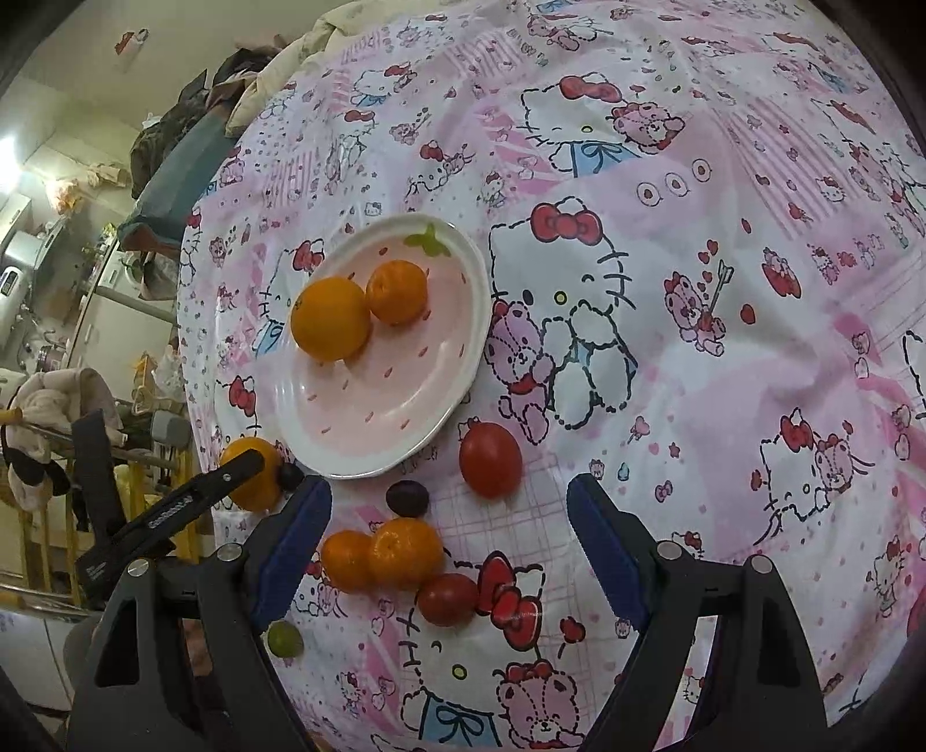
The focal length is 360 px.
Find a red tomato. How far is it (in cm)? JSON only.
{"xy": [491, 458], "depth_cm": 16.9}
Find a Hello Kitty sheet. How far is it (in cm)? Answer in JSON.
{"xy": [694, 359], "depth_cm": 14.9}
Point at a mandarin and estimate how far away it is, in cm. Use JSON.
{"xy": [397, 290], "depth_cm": 22.6}
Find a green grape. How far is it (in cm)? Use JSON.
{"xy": [284, 640], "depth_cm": 19.9}
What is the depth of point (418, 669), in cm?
16.0
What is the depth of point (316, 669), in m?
0.192
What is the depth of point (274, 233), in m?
0.373
